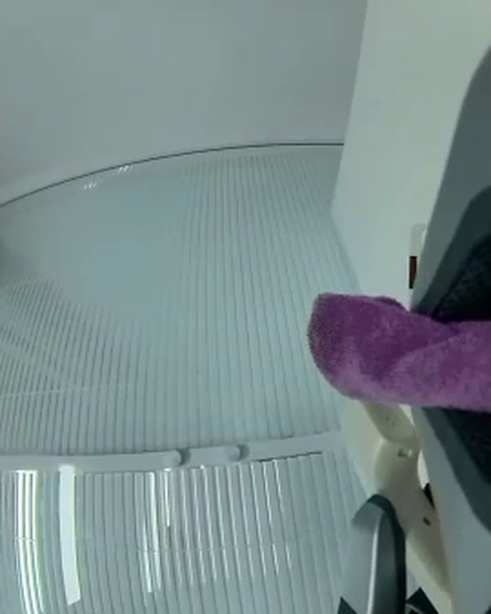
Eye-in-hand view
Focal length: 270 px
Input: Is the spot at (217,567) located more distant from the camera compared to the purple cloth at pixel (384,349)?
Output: Yes
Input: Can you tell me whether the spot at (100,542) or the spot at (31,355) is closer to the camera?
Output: spot at (100,542)
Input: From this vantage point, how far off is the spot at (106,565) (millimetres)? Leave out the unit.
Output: 354
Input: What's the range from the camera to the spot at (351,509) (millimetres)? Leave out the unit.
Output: 390
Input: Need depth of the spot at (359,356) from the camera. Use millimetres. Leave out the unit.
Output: 86
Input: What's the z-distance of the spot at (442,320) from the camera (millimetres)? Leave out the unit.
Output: 78
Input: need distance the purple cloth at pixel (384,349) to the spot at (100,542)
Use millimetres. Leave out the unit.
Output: 621
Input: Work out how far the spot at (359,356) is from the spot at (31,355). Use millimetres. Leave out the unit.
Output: 844
